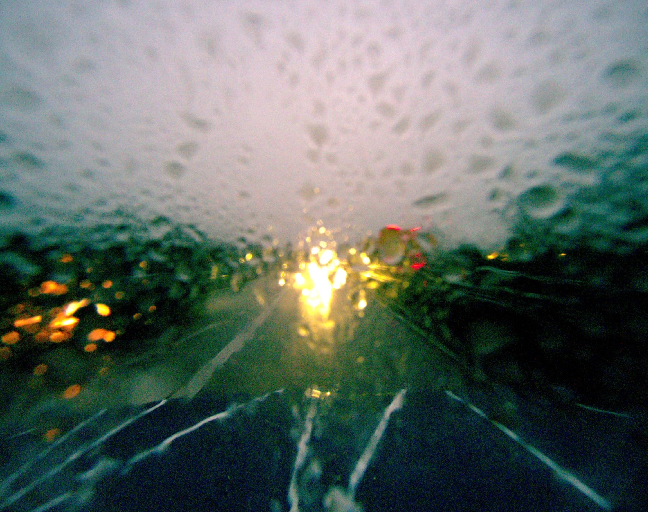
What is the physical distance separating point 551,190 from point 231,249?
6824cm

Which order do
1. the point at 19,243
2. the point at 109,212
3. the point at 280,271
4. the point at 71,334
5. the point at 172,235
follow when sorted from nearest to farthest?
the point at 71,334 < the point at 19,243 < the point at 172,235 < the point at 280,271 < the point at 109,212

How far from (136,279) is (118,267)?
1.15 meters

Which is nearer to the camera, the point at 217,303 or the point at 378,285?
the point at 217,303

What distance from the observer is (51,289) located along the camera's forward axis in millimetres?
10989

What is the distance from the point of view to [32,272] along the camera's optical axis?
11527 mm

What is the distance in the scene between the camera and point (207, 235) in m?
67.6

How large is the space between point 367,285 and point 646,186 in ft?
112

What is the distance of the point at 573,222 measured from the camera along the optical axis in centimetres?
4715

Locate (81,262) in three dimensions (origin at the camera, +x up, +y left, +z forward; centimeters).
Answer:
(-33, 1193, 1232)

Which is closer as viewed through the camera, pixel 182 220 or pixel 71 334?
pixel 71 334

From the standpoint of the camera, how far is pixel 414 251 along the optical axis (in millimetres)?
19715

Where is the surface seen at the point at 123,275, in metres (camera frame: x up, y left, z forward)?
(-1.09, 11.00, 13.75)

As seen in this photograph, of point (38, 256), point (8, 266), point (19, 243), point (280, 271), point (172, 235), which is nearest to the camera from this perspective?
point (8, 266)

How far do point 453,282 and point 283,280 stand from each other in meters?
16.2

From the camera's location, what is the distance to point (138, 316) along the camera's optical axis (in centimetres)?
592

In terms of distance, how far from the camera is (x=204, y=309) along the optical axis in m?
8.40

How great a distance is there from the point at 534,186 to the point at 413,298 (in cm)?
4762

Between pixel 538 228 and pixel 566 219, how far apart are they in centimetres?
836

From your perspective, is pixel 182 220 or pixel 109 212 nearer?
pixel 182 220

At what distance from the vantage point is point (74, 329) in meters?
4.99

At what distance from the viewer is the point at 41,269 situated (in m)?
11.1

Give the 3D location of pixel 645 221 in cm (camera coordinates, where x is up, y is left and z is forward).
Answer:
(319, -3025, 2495)
